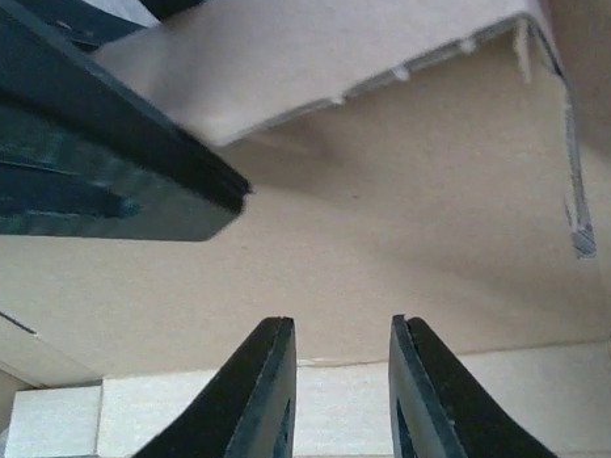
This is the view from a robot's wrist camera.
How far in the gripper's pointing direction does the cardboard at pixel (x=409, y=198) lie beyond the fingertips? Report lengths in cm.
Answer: 2.3 centimetres
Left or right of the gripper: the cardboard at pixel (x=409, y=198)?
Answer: right
